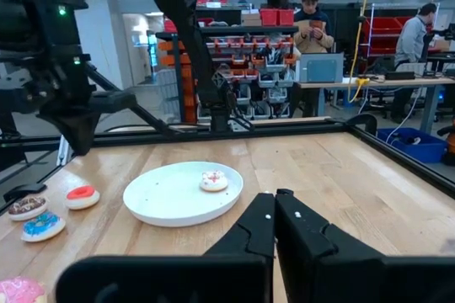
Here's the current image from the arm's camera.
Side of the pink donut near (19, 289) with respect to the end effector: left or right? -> left
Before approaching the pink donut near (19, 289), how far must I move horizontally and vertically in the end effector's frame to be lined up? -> left: 8.9 inches, down: 6.2 inches
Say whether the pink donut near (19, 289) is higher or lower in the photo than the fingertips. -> lower
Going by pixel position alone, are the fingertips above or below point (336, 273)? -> above
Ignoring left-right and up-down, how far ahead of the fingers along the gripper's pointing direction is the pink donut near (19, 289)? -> 3.9 inches
